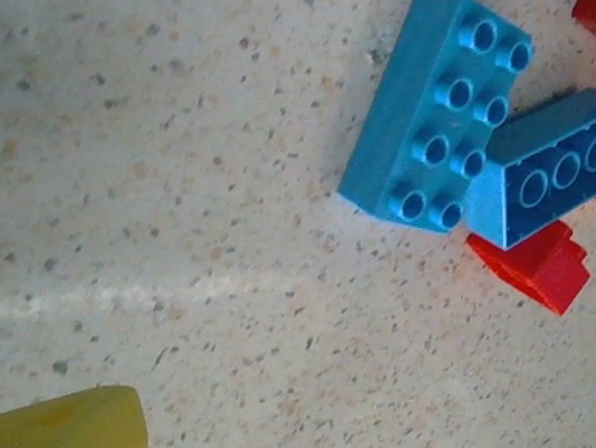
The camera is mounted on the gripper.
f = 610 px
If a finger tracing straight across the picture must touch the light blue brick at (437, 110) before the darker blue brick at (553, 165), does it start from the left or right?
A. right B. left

B

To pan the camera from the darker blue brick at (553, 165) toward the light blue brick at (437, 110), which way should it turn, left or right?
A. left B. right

A

